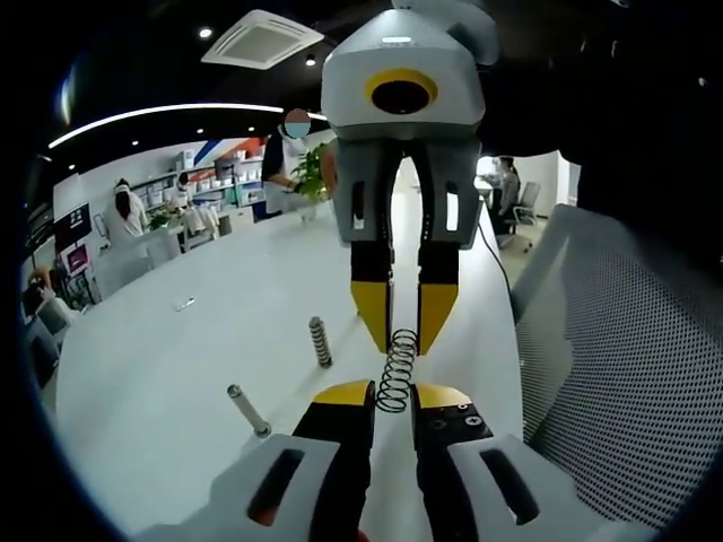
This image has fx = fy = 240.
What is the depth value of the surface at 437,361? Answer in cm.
23.7 cm.

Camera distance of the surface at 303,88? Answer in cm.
288.0 cm.

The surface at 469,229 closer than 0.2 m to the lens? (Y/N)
Y.

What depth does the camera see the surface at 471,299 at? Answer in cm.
34.8 cm.

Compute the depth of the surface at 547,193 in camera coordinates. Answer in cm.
371.1 cm.

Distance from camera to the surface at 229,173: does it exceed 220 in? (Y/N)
N.

